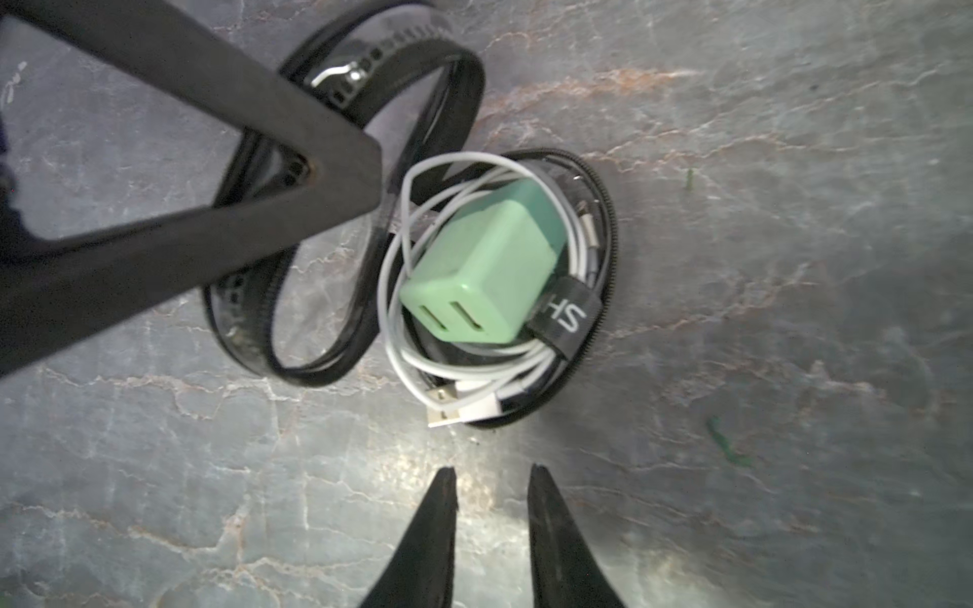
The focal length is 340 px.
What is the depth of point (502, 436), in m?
0.139
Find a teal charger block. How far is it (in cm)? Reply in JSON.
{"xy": [471, 290], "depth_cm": 8.9}
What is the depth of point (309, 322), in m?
0.165
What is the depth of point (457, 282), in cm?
9.0
